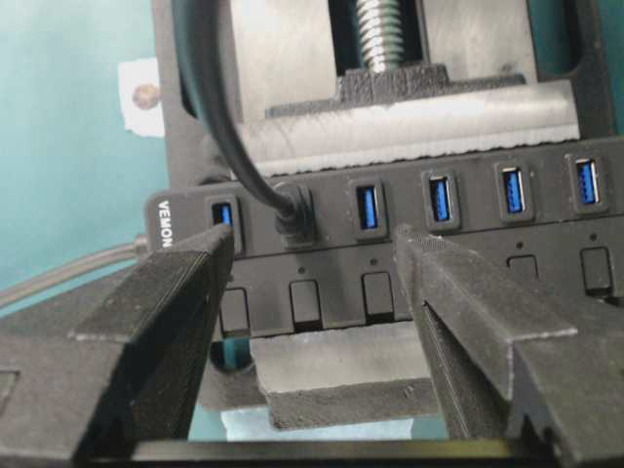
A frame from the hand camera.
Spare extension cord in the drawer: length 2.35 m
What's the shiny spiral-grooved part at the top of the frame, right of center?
A threaded metal screw
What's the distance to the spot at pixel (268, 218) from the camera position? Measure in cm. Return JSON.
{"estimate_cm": 18.1}
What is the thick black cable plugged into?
It's plugged into one of the ports on the black hub.
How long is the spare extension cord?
The spare extension cord is 2.35 m long.
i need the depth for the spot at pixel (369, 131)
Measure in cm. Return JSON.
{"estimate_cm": 18.2}
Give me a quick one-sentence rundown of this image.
A wrist camera view between two dark gripper fingers shows a black USB hub held in a metal vise, with a cable plugged into one of its ports.
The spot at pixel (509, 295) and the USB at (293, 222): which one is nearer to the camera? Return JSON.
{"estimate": "spot at pixel (509, 295)"}
